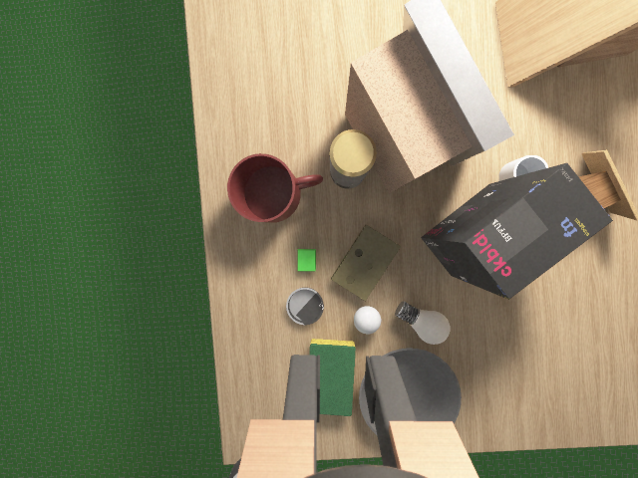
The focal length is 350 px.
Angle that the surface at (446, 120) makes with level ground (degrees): 0°
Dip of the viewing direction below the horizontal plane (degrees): 87°
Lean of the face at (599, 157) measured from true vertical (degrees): 21°
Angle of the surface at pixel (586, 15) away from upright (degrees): 25°
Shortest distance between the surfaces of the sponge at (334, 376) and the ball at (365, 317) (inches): 0.9 inches
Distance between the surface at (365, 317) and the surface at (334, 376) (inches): 4.0 inches
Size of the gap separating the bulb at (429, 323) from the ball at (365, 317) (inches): 0.8 inches
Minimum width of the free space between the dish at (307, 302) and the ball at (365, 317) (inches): 1.8 inches
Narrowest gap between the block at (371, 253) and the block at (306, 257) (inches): 1.0 inches
